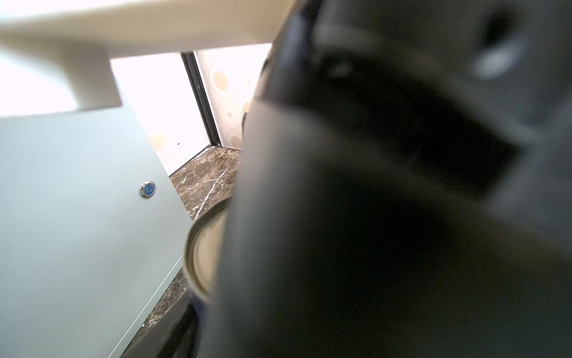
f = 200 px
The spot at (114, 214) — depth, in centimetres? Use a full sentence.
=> The range from the camera to the spot at (114, 214) is 27.4 centimetres.
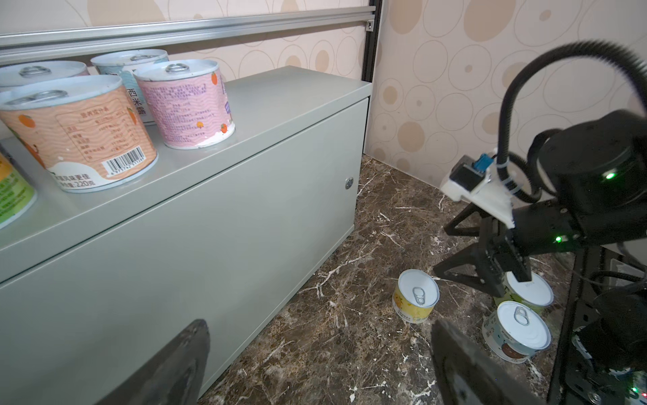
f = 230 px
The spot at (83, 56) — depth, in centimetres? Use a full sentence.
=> The range from the camera to the spot at (83, 56) is 35.0 centimetres.
